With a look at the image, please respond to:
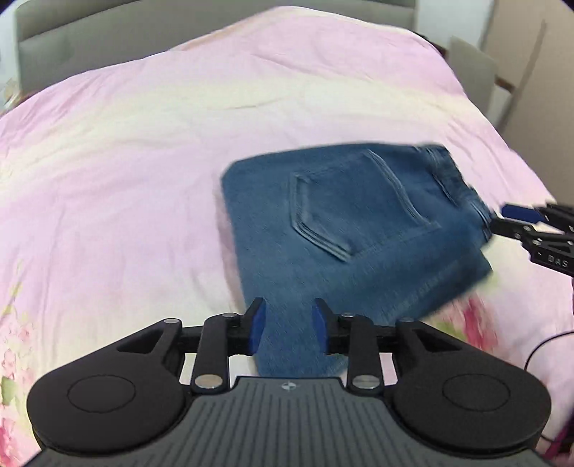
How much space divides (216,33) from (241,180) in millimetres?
795

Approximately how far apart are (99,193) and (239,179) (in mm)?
214

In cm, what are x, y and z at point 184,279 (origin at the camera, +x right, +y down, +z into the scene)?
(-10.9, 4.2, 25.5)

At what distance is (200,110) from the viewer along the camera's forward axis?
433 mm

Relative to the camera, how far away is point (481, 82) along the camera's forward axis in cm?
90.7

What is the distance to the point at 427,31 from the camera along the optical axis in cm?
106.3

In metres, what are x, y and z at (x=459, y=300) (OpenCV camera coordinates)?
(0.198, 0.072, 0.257)

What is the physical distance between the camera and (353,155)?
31.0cm

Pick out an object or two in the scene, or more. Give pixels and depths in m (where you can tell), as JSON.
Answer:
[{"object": "pink bed cover", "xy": [126, 162], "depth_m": 0.343}, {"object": "thin dark cable", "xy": [541, 343]}]

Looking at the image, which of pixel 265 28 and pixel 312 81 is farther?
pixel 265 28

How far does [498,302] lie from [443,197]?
0.16 meters

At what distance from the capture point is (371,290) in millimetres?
225

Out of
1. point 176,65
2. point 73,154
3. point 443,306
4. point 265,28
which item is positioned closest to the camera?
point 443,306

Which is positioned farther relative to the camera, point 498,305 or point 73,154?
point 73,154

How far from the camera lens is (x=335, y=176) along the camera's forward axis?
29.9 cm

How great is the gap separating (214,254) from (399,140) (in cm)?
40.4

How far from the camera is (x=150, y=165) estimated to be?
1.134 feet

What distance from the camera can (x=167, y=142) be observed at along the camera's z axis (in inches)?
14.82
